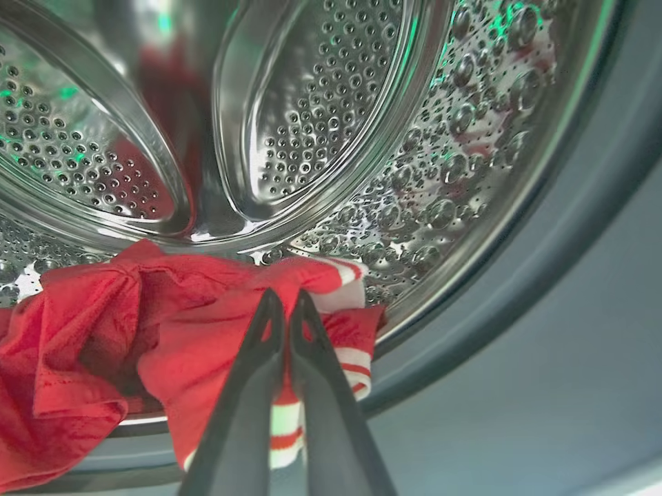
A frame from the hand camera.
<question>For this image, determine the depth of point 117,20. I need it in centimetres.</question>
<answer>Its depth is about 24.6 centimetres.</answer>
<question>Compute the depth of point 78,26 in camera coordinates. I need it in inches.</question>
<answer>About 9.6 inches.</answer>
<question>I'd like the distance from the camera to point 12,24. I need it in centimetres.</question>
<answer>About 23.2 centimetres from the camera.</answer>
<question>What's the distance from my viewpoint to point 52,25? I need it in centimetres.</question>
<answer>I'd estimate 24.1 centimetres.</answer>
